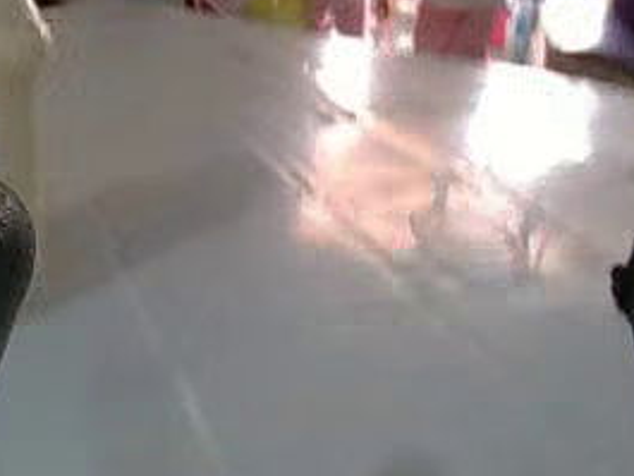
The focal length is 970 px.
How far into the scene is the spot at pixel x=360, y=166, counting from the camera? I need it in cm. Roughly 52.7 cm.
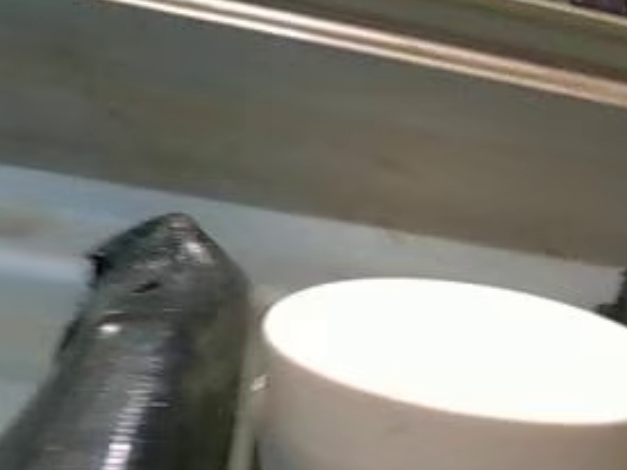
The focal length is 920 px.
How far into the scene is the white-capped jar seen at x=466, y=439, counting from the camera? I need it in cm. Roughly 6.5 cm.
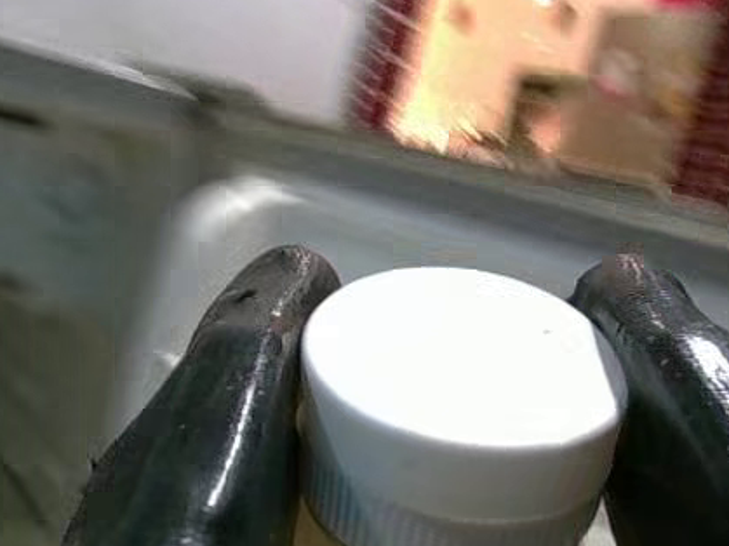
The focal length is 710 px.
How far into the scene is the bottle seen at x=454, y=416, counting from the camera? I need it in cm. Roughly 6.7 cm.
